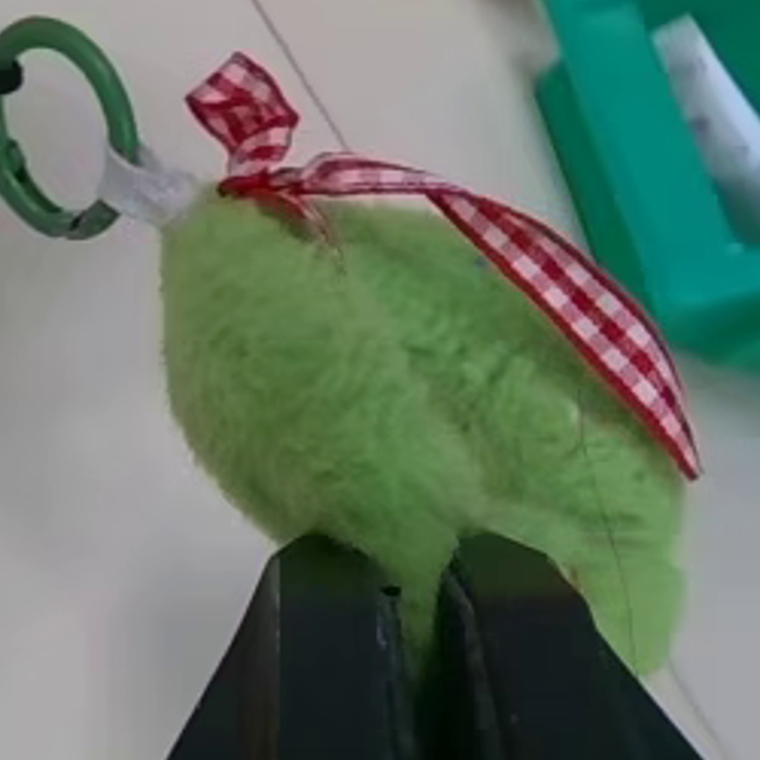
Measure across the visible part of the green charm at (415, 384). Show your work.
Actual span: about 6.0 cm
Endpoints: (195, 186), (677, 619)
Span in the image = sqrt((677 - 195)^2 + (619 - 186)^2) = 648 px
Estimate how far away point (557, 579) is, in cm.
8.6
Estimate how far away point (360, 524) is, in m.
0.09
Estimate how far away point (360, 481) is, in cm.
9.1
